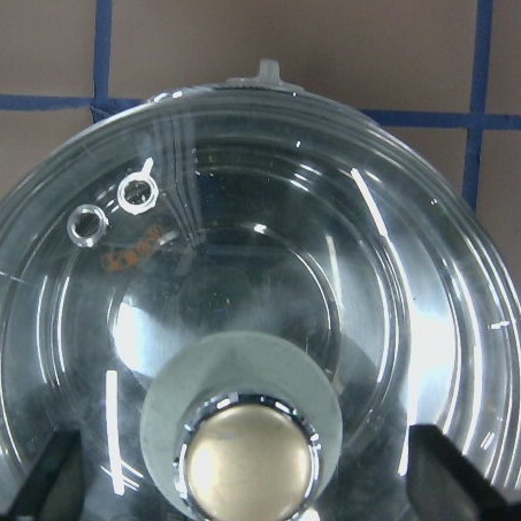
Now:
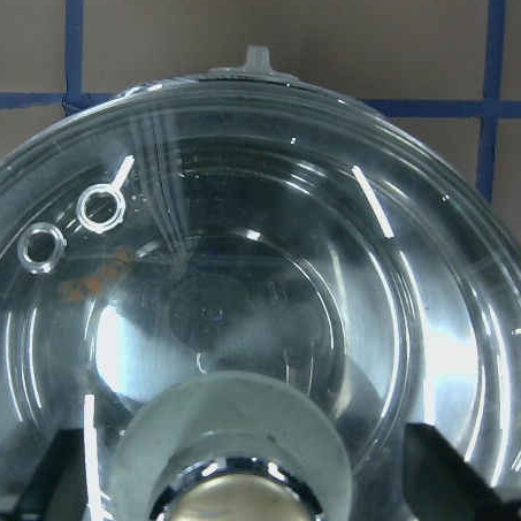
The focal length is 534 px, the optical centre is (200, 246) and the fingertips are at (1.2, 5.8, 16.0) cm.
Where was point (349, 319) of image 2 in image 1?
[344, 306]
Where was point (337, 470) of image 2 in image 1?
[330, 415]
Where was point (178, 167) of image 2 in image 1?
[195, 165]
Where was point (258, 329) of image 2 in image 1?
[263, 313]
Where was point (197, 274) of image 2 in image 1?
[209, 262]
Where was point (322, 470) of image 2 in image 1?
[318, 415]
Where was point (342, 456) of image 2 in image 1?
[334, 404]
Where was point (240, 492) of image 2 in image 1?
[251, 419]
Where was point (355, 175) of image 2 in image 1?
[353, 176]
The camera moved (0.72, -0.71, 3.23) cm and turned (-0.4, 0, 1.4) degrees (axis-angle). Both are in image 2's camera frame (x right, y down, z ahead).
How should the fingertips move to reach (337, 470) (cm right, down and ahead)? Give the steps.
In image 1: (330, 415)
Lens distortion: small
Corrected for the turn = (330, 415) rotated by (0.4, 0, -1.4) degrees = (334, 408)
Disparity in y = 408 − 470 = -62 px
Pixels from centre = 408 − 246 = 162 px
Depth = (focal length × move down − pixels from centre × move ahead) ÷ disparity = (534 × (-0.71) − 162 × 3.23) ÷ (-62) = (-379.14 − 523.26) ÷ (-62) = -902.4 ÷ (-62) = 14.6 cm
Right of the camera = (x − centre x) × depth ÷ focal length = (337 − 200) × 14.6 ÷ 534 = 3.7 cm
Down from the camera = (y − centre y) × depth ÷ focal length = (470 − 246) × 14.6 ÷ 534 = 6.1 cm
From the fingertips = (right, down, depth) − fingertips = (3.7, 6.1, 14.6) − (1.2, 5.8, 16.0) = (2.5, 0.3, -1.4) cm
Would closing now pinch that exact spot? maybe
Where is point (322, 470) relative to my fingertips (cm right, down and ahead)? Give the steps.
In image 1: (318, 415)
Lens distortion: small
Corrected for the turn = (318, 415) rotated by (0.4, 0, -1.4) degrees = (322, 408)
Disparity in y = 408 − 470 = -62 px
Pixels from centre = 408 − 246 = 162 px
Depth = (focal length × move down − pixels from centre × move ahead) ÷ disparity = (534 × (-0.71) − 162 × 3.23) ÷ (-62) = (-379.14 − 523.26) ÷ (-62) = -902.4 ÷ (-62) = 14.6 cm
Right of the camera = (x − centre x) × depth ÷ focal length = (322 − 200) × 14.6 ÷ 534 = 3.3 cm
Down from the camera = (y − centre y) × depth ÷ focal length = (470 − 246) × 14.6 ÷ 534 = 6.1 cm
From the fingertips = (right, down, depth) − fingertips = (3.3, 6.1, 14.6) − (1.2, 5.8, 16.0) = (2.1, 0.3, -1.4) cm
Would closing now pinch that exact spot? maybe
